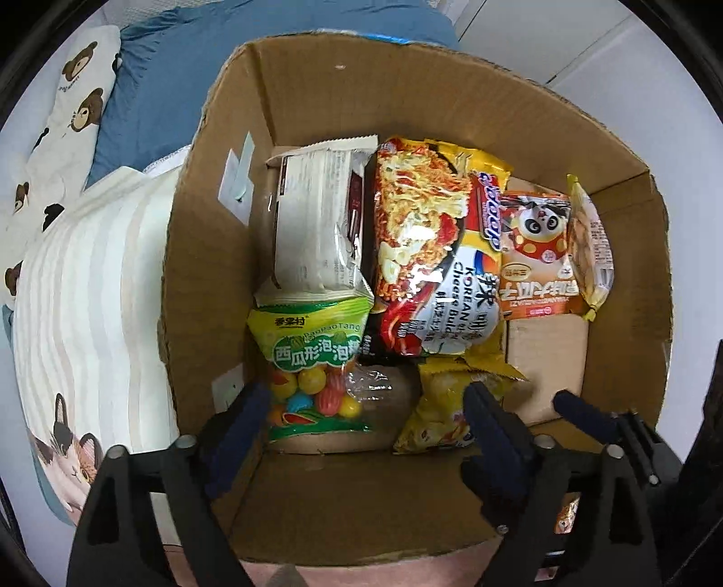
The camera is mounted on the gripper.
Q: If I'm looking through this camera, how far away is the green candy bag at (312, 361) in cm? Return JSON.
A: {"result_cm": 14.7}
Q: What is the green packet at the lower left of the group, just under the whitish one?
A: It is a bag with a clear window showing colorful round candies or gumballs.
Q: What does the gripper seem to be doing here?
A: It seems to be reaching in to pick up or place packaged snacks.
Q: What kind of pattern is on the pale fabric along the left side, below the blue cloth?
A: It has soft vertical stripes, with a cartoon animal near the bottom.
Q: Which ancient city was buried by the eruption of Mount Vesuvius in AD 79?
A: Pompeii was buried by that eruption.
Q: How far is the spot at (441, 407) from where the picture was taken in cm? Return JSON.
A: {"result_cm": 15.2}
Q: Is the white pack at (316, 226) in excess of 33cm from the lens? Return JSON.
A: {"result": false}
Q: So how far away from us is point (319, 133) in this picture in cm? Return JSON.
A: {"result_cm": 15.9}
